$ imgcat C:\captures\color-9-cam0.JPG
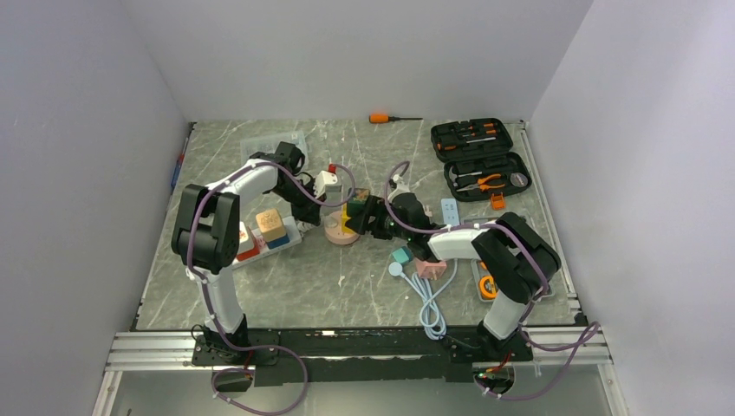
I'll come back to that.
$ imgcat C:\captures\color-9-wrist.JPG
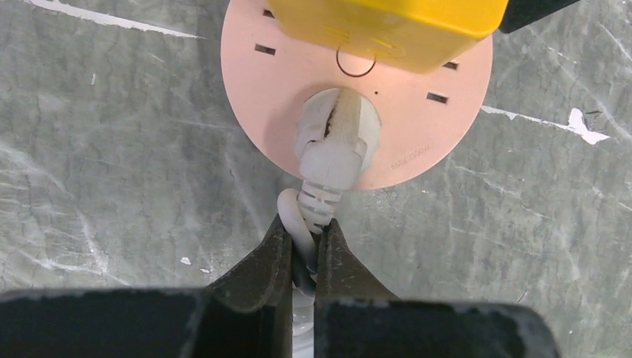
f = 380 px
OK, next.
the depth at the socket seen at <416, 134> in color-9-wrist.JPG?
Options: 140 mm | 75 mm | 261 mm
140 mm

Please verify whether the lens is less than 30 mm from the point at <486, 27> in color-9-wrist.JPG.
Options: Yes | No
No

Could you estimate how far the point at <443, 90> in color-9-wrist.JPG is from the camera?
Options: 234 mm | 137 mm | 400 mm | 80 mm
137 mm

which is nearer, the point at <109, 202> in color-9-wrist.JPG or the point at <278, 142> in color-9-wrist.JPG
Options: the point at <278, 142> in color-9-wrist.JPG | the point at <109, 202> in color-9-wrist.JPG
the point at <278, 142> in color-9-wrist.JPG

